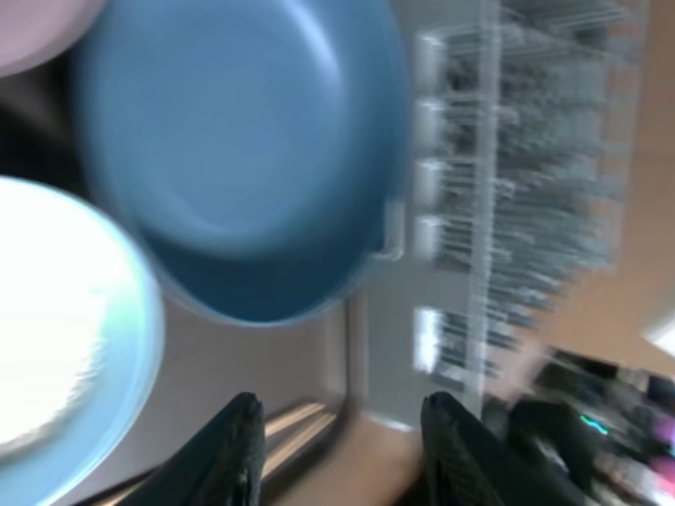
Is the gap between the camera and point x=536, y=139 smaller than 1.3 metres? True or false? true
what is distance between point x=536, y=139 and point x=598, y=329 0.525 metres
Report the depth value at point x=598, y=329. 0.896 metres
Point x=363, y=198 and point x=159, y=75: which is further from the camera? point x=363, y=198
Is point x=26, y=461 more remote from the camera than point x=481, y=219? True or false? false
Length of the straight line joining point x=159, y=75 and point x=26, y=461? 0.177 metres
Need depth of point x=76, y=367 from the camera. 0.191 metres
